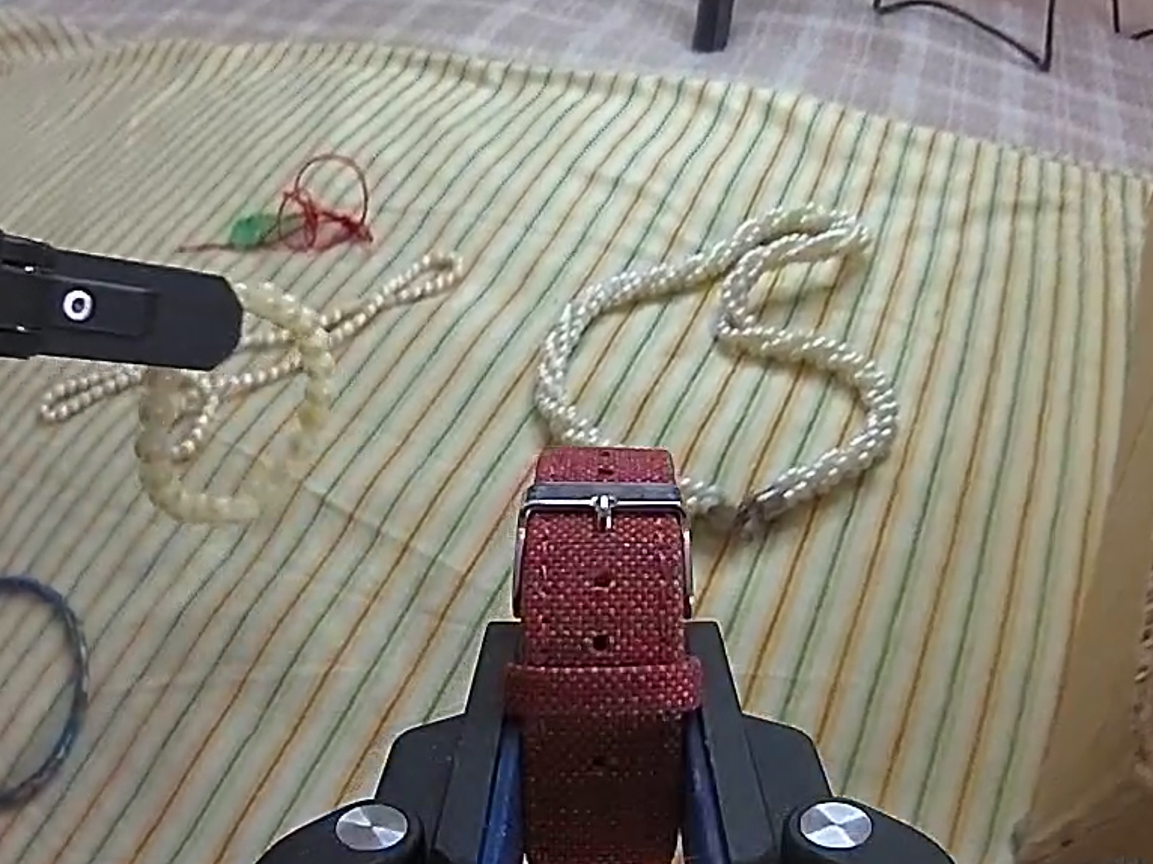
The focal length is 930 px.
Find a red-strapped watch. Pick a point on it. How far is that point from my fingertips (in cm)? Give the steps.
Where the fingertips would meet: pixel (609, 666), depth ≈ 12.9 cm
Red-strapped watch: pixel (599, 690), depth ≈ 9.5 cm
Forward = object depth - fingertip depth = 9.5 - 12.9 = -3.4 cm
Right of the fingertips ≈ -0.1 cm
Down from the fingertips ≈ -0.7 cm
Straight-line distance = √(forward² + right² + down²) = √((-3.4)² + (-0.1)² + (-0.7)²) = 3.5 cm
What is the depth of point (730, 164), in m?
0.33
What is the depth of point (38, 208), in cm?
33.4
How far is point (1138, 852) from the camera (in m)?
0.14
